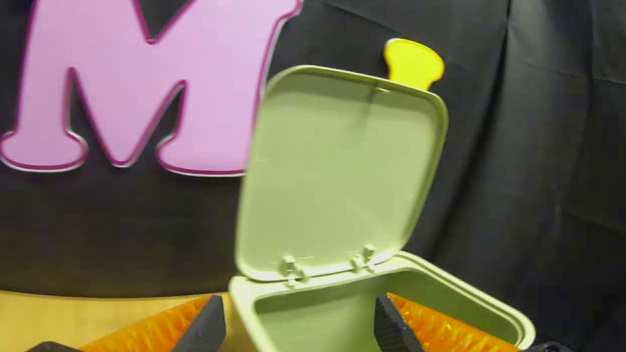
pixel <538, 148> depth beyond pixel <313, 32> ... 248 mm
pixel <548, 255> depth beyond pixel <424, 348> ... 536 mm
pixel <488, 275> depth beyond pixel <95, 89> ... 466 mm
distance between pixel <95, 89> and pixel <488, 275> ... 972 mm
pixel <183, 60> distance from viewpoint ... 334 mm
